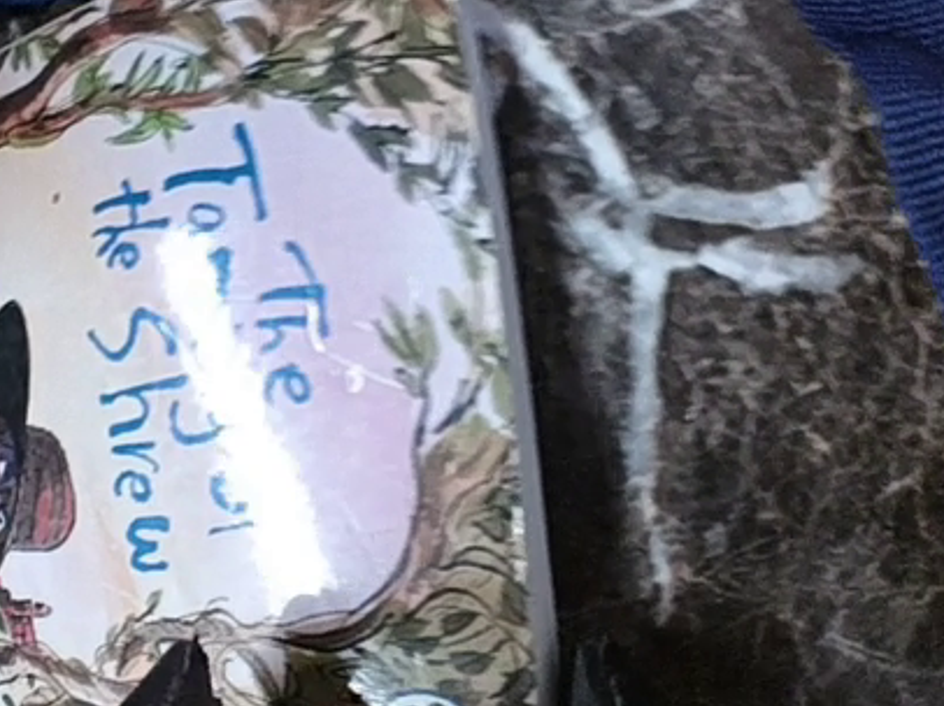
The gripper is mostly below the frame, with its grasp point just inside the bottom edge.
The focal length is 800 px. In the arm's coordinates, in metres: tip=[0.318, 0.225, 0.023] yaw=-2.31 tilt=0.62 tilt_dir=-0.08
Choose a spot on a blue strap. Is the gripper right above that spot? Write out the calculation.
Blue strap: pixel (924, 166)
Where the gripper would land: (394, 682)
Offset right in the image ≈ 0.061 m
Offset up in the image ≈ 0.062 m
Image right, in the arm's axes = (cos(yaw), sin(yaw)) = (cos(-2.31), sin(-2.31)) = (-0.674, -0.739)
Image up, in the arm's axes = (-sin(yaw), cos(yaw)) = (0.739, -0.674)
Move = offset right × image right + offset up × image up = 0.061 × (-0.674, -0.739) + 0.062 × (0.739, -0.674) = (0.005, -0.087) m
Goal = tip + move = (0.318, 0.225) + (0.005, -0.087) = (0.323, 0.138) m
Length of the move = √(0.005² + (-0.087)²) = 0.087 m
Lined up (within 0.02 m)? 0.087 ≥ 0.02, so no
